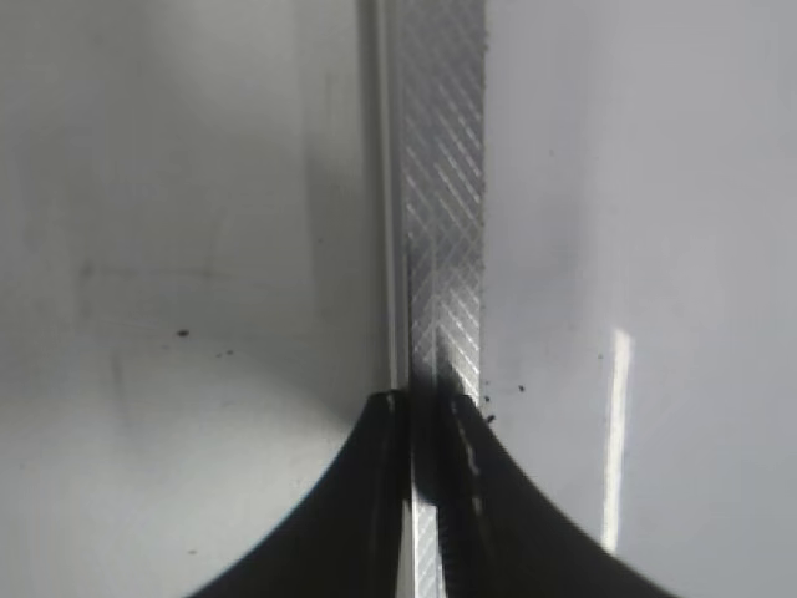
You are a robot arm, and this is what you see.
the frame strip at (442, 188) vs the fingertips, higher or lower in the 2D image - higher
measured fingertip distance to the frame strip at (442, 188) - 0.053 m
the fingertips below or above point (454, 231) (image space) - below
